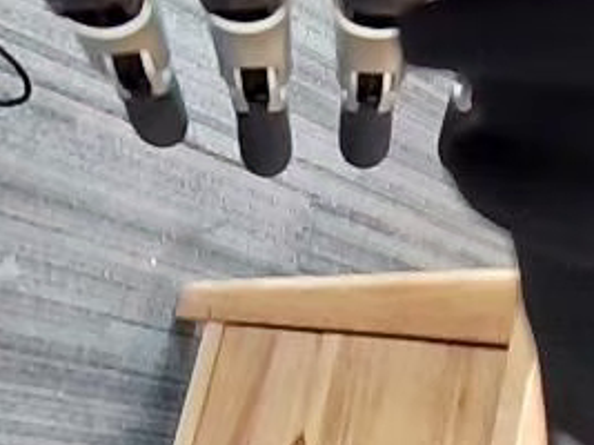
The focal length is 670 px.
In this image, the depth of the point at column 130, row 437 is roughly 59.9 centimeters.
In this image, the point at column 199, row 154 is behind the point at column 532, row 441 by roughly 38.7 centimeters.
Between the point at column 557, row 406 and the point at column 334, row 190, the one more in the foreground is the point at column 557, row 406.
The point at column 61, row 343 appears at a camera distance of 57.2 centimeters.
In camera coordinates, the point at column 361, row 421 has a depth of 35.5 centimeters.
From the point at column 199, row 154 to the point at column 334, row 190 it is 16.0 centimeters.
